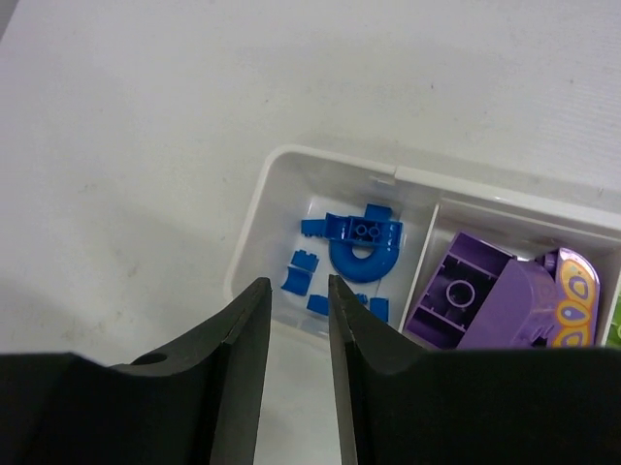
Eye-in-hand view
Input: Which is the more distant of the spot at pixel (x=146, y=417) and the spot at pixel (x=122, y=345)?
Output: the spot at pixel (x=122, y=345)
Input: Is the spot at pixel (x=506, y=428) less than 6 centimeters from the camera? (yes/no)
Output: yes
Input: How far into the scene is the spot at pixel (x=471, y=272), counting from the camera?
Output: 18.8 centimeters
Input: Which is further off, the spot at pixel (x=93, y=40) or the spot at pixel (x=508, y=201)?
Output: the spot at pixel (x=93, y=40)
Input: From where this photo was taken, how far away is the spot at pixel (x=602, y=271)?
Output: 18.0 centimeters
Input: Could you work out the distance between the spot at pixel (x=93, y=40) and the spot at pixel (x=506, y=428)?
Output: 44.6 centimeters
